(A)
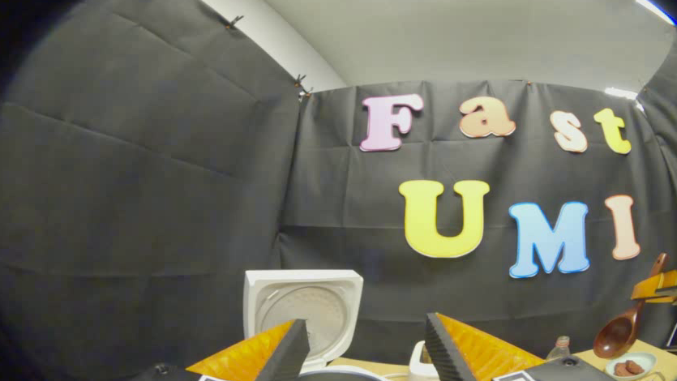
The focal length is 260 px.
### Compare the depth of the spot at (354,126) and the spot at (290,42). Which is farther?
the spot at (290,42)

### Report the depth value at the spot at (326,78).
2.90 m

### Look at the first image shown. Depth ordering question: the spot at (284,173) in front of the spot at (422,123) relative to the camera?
no

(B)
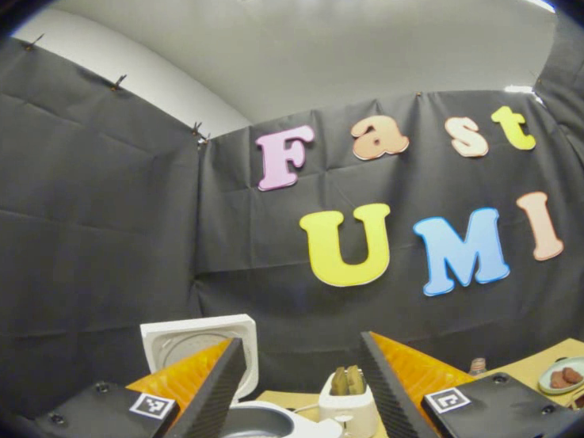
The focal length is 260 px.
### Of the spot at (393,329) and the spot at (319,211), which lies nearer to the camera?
the spot at (393,329)

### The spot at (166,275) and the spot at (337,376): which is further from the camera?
the spot at (166,275)

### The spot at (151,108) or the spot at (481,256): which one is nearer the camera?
the spot at (481,256)

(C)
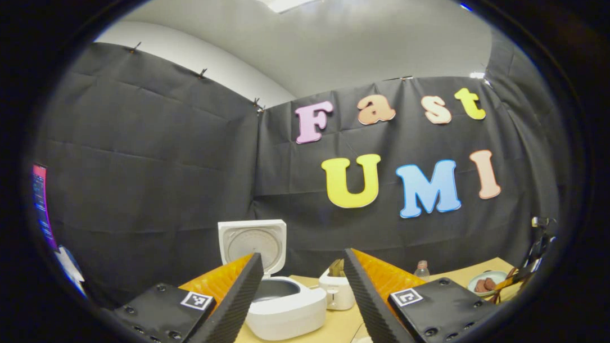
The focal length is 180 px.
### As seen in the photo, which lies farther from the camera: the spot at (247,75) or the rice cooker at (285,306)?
the spot at (247,75)

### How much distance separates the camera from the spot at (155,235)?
0.60 m

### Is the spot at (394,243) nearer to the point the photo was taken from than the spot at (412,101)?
yes

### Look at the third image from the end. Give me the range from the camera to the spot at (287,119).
1.32 m

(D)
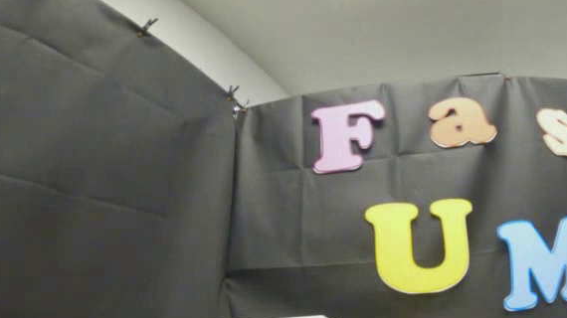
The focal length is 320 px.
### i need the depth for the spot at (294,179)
1.22 m

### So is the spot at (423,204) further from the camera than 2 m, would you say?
no

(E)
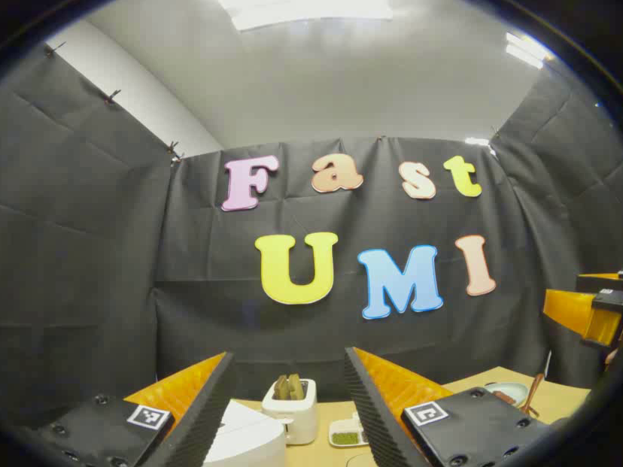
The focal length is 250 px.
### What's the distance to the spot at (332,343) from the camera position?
0.86 m

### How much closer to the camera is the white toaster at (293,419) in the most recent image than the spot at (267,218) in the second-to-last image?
0.76 m

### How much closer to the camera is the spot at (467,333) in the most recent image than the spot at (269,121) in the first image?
0.44 m

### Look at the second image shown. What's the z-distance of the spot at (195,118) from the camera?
2.26 m

